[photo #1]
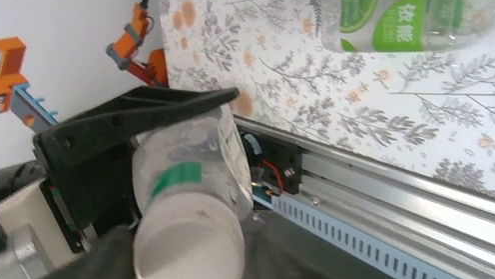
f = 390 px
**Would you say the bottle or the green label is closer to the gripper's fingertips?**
the green label

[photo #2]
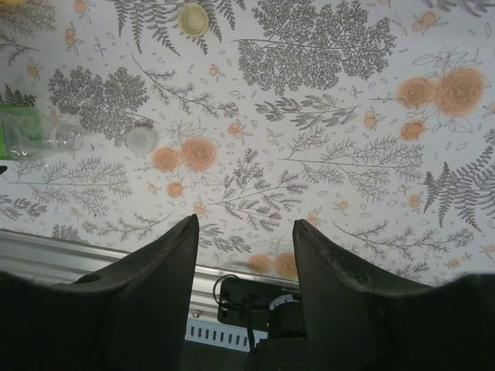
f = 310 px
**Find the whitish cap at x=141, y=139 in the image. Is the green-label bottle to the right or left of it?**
left

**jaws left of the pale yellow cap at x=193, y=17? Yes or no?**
no

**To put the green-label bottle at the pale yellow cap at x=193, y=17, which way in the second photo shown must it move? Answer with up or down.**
up

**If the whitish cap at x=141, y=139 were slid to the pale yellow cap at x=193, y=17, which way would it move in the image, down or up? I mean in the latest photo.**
up

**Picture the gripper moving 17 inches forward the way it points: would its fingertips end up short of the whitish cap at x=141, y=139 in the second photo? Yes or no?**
no

